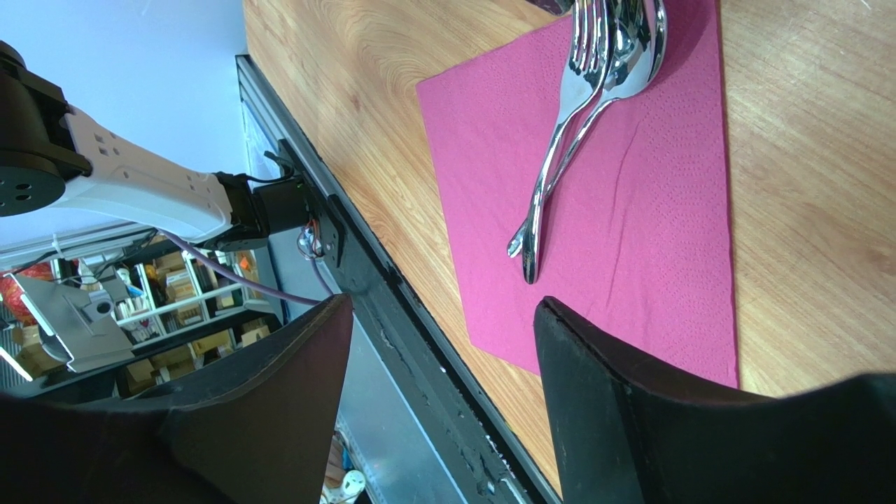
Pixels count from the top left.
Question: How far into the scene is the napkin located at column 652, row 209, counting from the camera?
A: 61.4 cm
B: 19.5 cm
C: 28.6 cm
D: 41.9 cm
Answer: B: 19.5 cm

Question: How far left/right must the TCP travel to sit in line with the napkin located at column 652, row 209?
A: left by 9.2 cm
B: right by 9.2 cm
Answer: B: right by 9.2 cm

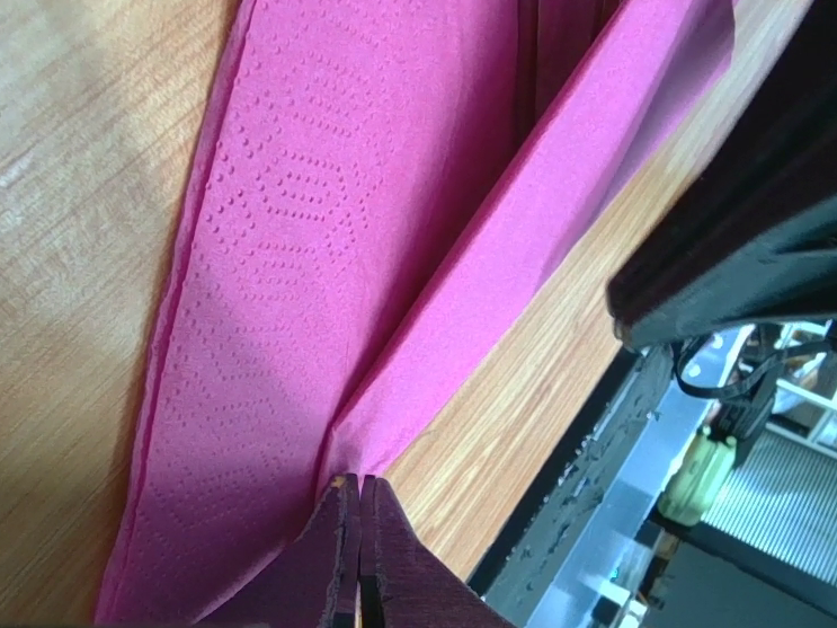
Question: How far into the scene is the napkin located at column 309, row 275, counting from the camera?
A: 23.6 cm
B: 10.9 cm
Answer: B: 10.9 cm

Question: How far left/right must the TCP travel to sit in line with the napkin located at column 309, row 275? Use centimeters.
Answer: left by 0.7 cm

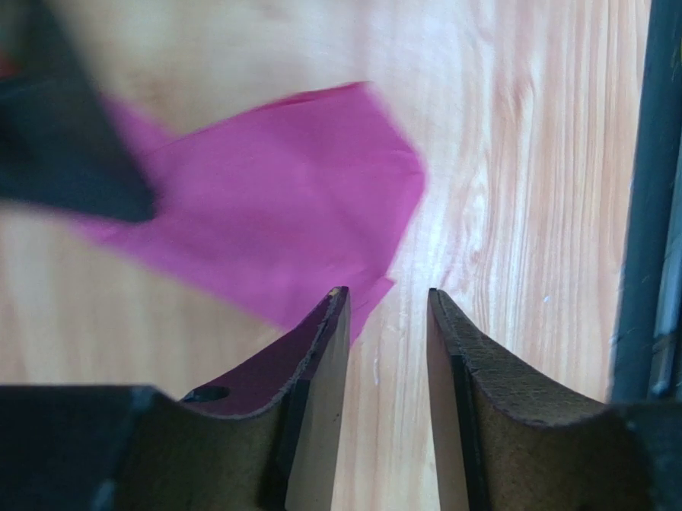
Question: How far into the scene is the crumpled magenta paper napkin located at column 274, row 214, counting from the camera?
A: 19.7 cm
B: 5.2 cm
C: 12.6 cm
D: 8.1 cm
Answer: A: 19.7 cm

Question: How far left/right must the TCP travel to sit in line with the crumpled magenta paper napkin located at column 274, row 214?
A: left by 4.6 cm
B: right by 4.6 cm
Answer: A: left by 4.6 cm

